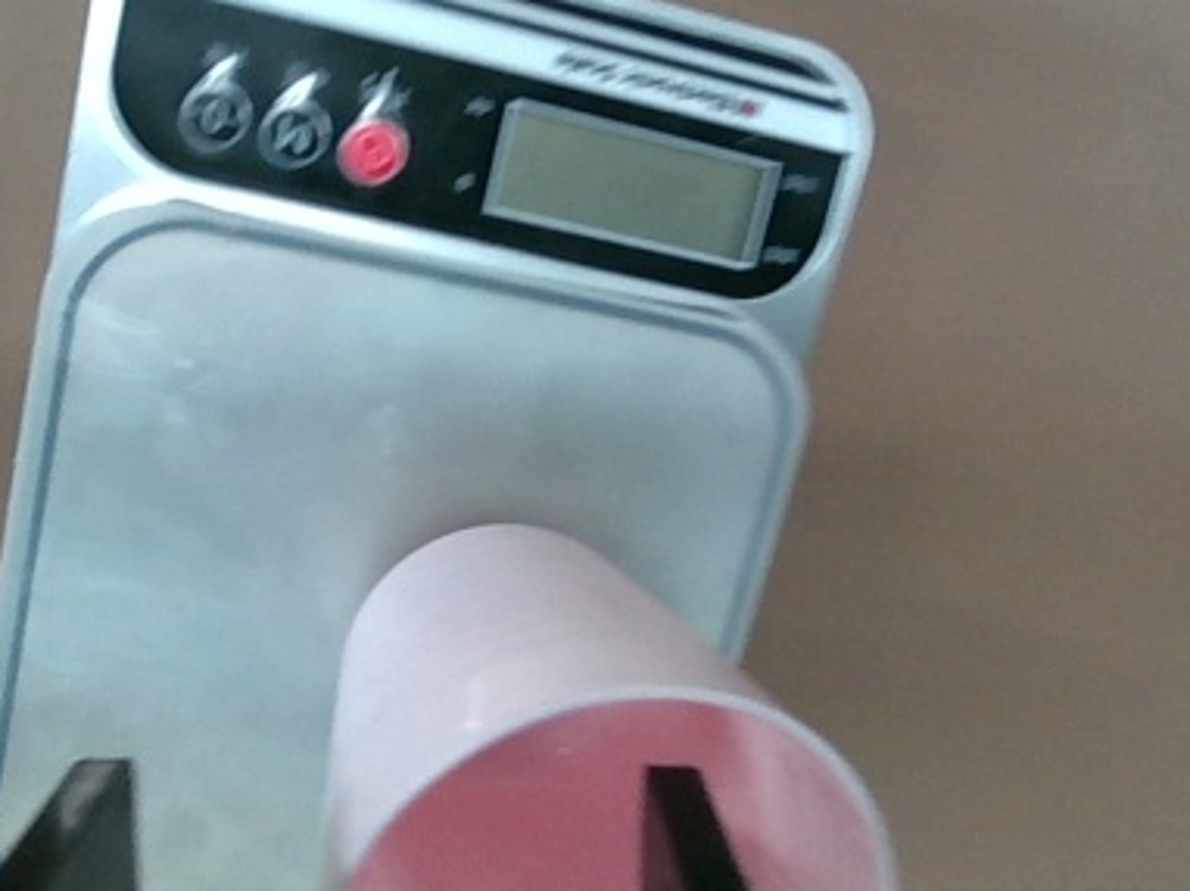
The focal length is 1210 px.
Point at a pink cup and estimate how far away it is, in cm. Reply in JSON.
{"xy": [512, 690], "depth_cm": 15.1}
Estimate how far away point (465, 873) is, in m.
0.196
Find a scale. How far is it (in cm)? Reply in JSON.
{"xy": [443, 238], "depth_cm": 22.4}
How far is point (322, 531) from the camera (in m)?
0.223
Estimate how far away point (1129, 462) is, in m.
0.280
